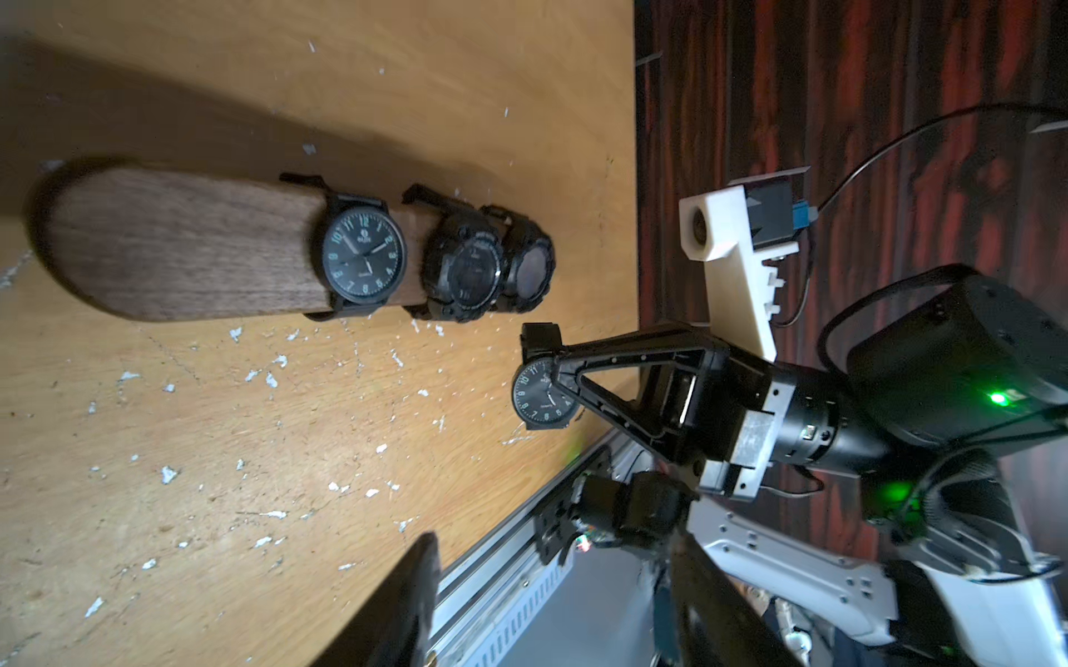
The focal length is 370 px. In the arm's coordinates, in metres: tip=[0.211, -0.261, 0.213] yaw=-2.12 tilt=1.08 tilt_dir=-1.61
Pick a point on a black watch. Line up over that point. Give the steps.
Black watch: at (357, 239)
Spot straight below the gripper: (226, 435)
Error right in the image ≈ 0.017 m
Error up in the image ≈ 0.090 m
Image right, in the arm's axes = (cos(yaw), sin(yaw)) = (cos(-2.12), sin(-2.12)) = (-0.522, -0.853)
Image up, in the arm's axes = (-sin(yaw), cos(yaw)) = (0.853, -0.522)
Move = error right * image right + error up * image up = 0.017 * (-0.522, -0.853) + 0.090 * (0.853, -0.522) = (0.068, -0.061) m
Goal = tip + move = (0.211, -0.261) + (0.068, -0.061) = (0.279, -0.322) m
Length of the move = sqrt(0.068^2 + (-0.061)^2) = 0.091 m
Lined up before moving (within 0.02 m)? 0.091 >= 0.02, so no
